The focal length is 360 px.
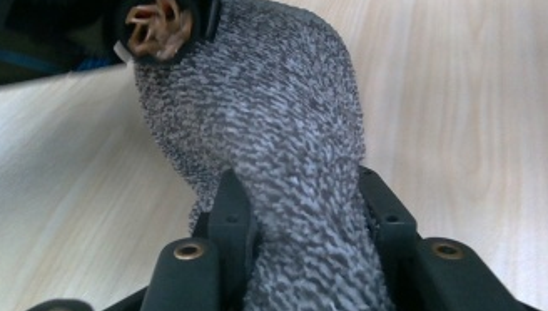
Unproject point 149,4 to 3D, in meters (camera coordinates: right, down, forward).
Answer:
(-0.029, -0.035, 0.085)

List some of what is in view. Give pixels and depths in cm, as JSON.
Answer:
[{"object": "grey knit cloth", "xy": [276, 137], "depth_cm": 7.8}]

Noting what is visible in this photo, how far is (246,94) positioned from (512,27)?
230mm

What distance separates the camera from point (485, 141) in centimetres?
18.1

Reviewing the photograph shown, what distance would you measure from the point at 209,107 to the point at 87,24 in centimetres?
3.4

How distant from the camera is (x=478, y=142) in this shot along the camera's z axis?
180 mm

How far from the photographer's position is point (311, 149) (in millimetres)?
78

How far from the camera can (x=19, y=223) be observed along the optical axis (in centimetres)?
13.2

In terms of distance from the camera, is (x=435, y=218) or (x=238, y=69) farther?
(x=435, y=218)

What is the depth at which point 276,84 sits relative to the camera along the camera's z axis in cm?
8.6

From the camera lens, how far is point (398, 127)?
179 millimetres

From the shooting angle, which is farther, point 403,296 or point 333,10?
point 333,10

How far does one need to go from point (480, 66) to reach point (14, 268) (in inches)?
9.69

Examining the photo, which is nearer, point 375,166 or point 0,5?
point 0,5

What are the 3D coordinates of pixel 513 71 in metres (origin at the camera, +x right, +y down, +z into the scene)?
(0.138, -0.048, 0.214)

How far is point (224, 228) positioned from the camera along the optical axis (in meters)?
0.066

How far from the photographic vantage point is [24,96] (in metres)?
0.165

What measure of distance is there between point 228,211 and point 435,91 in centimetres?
16.5
